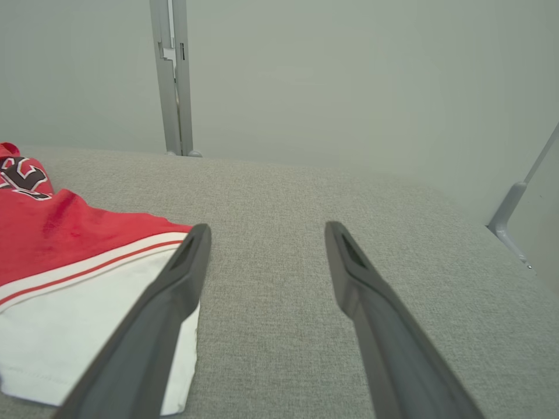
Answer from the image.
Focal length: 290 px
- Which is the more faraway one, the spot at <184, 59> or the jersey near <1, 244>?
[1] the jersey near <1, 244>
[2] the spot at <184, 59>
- 2
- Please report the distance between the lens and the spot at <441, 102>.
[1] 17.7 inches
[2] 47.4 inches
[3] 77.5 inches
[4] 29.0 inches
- 4
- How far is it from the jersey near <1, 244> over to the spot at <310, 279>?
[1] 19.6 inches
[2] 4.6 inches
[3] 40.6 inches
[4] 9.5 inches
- 4
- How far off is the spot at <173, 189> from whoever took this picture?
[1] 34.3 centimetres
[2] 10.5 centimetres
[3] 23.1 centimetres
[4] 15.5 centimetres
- 1
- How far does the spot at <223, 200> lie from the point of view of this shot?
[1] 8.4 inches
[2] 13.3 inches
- 2
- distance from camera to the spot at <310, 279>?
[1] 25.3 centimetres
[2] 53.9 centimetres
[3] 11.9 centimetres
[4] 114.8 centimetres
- 1
